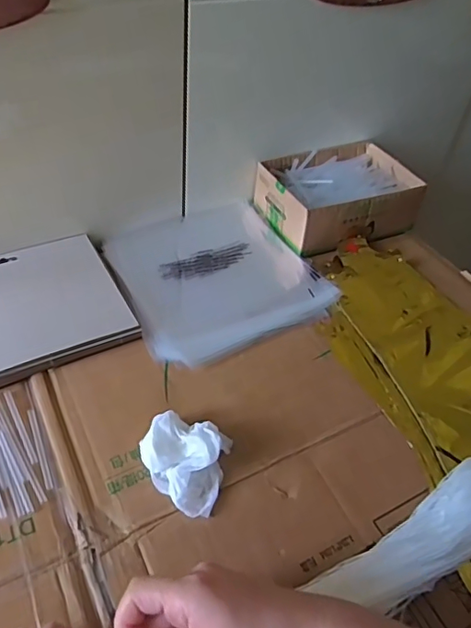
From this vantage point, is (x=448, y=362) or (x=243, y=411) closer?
(x=243, y=411)

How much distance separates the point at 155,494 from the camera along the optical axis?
423mm

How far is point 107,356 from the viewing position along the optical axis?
1.693 ft

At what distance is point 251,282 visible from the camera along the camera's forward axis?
607mm

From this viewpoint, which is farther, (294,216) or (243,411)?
(294,216)

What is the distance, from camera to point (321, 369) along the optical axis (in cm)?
53.5

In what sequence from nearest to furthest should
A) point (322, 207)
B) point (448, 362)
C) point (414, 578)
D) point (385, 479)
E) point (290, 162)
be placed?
1. point (414, 578)
2. point (385, 479)
3. point (448, 362)
4. point (322, 207)
5. point (290, 162)

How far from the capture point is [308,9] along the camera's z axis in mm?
749

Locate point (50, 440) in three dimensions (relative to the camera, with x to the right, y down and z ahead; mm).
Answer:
(-160, 108, 450)

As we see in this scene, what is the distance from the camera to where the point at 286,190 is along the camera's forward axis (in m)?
0.63

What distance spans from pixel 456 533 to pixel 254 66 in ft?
2.25

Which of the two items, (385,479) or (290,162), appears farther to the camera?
(290,162)

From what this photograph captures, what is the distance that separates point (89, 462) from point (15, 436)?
2.78 inches

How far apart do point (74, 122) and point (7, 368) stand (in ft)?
1.17

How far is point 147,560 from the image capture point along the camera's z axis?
39.1 centimetres

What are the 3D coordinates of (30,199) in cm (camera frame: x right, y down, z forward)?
(-27.6, -15.5, 69.0)

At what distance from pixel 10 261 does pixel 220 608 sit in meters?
0.43

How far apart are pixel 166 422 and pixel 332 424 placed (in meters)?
0.16

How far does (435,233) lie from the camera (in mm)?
1222

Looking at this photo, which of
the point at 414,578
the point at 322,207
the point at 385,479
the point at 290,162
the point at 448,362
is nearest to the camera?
the point at 414,578

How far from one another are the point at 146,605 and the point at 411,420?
0.979 feet

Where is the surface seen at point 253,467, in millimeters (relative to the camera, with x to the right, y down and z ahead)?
(15, 130, 449)

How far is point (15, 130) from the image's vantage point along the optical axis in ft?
2.17
